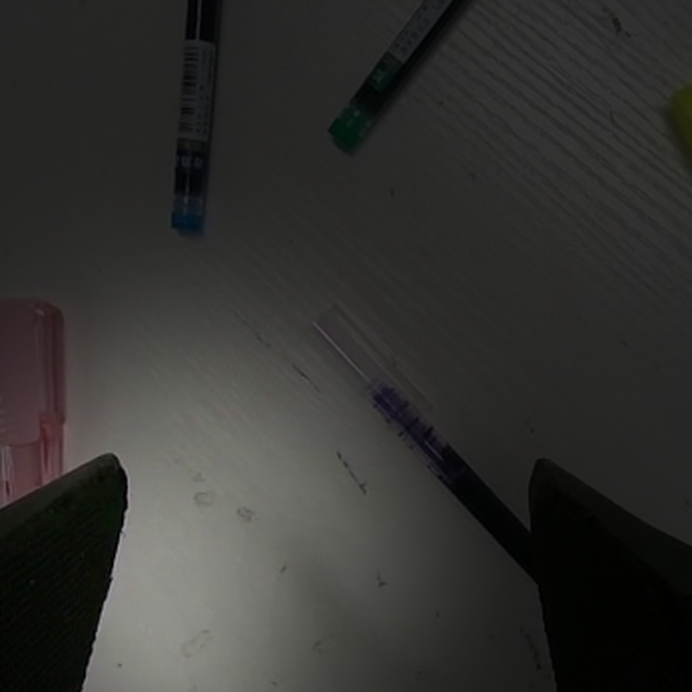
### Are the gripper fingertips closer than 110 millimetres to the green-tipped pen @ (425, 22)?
No.

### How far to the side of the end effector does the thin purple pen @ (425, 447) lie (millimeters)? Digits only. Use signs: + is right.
+27

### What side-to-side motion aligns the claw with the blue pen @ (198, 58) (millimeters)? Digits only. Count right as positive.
-44

